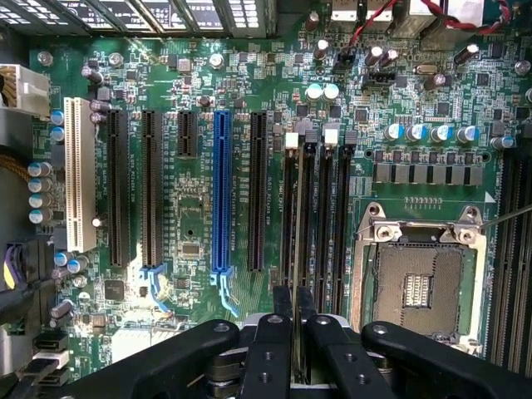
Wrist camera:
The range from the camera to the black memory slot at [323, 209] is 18.6 centimetres.
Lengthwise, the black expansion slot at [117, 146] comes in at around 8.8 centimetres.
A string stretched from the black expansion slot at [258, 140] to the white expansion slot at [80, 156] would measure 9.8 centimetres.
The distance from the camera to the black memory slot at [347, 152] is 17.5 centimetres.
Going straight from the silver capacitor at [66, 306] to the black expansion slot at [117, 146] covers 10.2 centimetres.
